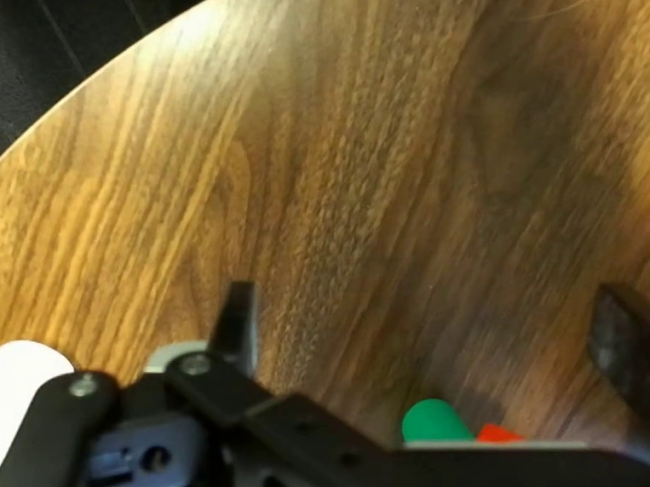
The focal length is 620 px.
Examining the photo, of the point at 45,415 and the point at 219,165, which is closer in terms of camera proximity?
the point at 45,415

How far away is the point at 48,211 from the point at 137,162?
4.2 centimetres

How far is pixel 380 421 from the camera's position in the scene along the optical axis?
30.9cm

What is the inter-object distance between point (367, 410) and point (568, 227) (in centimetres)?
12.9

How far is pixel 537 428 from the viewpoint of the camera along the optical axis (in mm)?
326

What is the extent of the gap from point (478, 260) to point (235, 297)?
0.580 ft

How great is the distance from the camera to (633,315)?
0.142 meters

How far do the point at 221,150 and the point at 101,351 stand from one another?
0.105 metres

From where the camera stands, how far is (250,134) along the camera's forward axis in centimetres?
26.1

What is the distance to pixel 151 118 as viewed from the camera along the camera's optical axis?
9.97 inches

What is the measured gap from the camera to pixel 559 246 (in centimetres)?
29.9

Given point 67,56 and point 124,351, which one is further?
point 67,56

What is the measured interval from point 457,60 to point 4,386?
0.784 feet

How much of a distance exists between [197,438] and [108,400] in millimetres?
18

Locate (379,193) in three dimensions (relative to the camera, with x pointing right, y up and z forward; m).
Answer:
(0.024, 0.022, 0.278)

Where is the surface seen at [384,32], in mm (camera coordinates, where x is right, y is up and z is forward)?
(24, 87, 259)

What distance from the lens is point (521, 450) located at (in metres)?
0.097

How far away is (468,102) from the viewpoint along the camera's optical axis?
10.75 inches

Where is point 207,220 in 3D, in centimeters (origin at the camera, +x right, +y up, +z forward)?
(-5.1, 1.0, 26.8)

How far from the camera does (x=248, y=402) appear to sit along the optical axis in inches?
3.96

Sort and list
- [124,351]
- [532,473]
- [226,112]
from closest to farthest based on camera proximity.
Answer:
[532,473]
[226,112]
[124,351]

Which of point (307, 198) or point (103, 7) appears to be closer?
point (307, 198)

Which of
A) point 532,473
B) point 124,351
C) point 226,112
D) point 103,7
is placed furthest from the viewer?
point 103,7
